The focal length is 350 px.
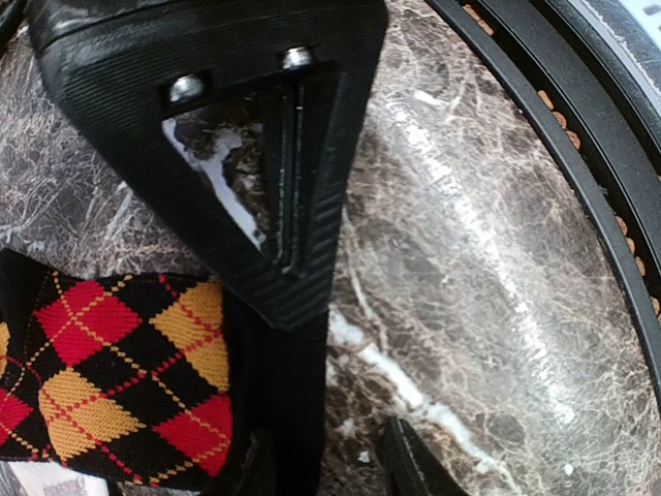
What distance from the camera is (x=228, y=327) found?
3.97 inches

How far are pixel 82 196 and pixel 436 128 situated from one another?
0.456ft

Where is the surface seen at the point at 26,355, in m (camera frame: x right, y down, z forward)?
(-0.122, 0.044, 0.106)

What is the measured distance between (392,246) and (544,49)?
9.5 centimetres

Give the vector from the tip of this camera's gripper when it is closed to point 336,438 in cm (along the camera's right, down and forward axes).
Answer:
(0.2, 0.4, 0.5)

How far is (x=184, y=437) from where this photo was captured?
0.317 ft

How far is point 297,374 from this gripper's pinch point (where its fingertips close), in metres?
0.02

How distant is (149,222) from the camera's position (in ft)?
0.38

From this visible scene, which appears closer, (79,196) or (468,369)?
(468,369)

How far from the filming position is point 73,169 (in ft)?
0.42

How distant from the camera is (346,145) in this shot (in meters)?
0.07

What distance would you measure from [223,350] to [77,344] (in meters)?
0.06

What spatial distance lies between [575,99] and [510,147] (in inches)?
1.42

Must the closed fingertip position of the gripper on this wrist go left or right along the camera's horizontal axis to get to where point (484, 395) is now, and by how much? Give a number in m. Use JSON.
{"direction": "right", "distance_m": 0.046}

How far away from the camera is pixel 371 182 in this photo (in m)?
0.10

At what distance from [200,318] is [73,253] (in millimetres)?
72

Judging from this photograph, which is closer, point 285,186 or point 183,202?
point 183,202

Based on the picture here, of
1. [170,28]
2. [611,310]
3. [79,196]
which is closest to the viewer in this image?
[170,28]

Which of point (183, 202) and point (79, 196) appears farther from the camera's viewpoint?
point (79, 196)

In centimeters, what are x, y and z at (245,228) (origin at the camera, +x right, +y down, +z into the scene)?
(-2.4, -0.6, 11.0)

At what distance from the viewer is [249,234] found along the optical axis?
109mm

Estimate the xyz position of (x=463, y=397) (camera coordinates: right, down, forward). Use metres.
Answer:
(0.042, 0.043, 0.092)

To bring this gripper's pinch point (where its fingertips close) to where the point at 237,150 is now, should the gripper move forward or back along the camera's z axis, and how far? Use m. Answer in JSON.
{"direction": "forward", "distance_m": 0.021}

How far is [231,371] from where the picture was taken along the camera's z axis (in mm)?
99

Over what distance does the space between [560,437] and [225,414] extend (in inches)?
4.21

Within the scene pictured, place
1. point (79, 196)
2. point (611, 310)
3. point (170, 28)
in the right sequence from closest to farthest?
point (170, 28)
point (611, 310)
point (79, 196)

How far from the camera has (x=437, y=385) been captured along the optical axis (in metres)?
0.09
